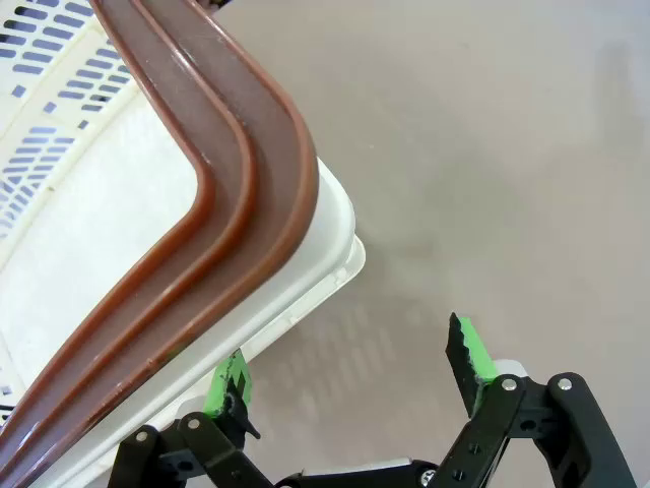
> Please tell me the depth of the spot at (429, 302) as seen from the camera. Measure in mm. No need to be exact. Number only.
240
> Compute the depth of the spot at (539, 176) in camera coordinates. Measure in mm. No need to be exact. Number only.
235
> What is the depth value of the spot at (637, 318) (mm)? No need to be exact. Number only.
215
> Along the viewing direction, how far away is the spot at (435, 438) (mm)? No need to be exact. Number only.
232
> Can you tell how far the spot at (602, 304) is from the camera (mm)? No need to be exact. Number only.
221
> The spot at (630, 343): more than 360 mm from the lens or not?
no
